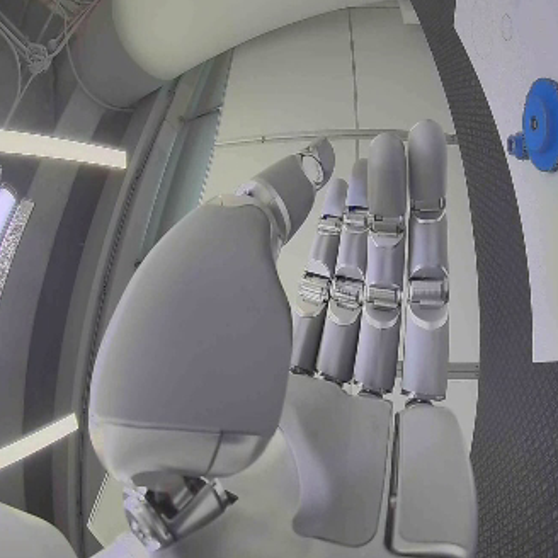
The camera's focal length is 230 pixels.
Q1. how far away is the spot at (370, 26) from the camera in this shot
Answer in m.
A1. 1.050 m.

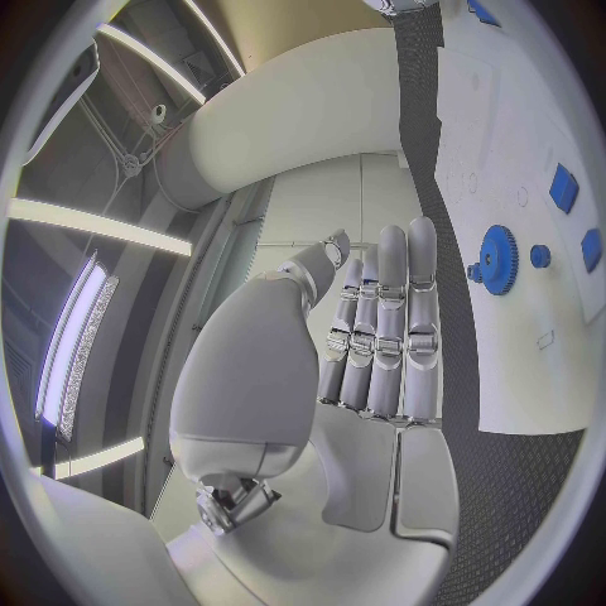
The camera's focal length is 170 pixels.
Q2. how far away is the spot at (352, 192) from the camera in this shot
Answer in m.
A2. 1.260 m.

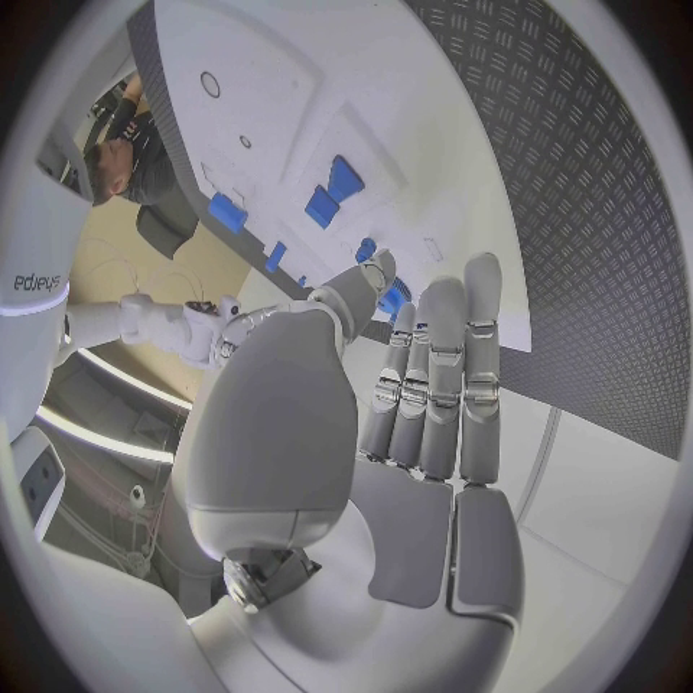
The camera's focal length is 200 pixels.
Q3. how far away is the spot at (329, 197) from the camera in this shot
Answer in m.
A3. 0.135 m.

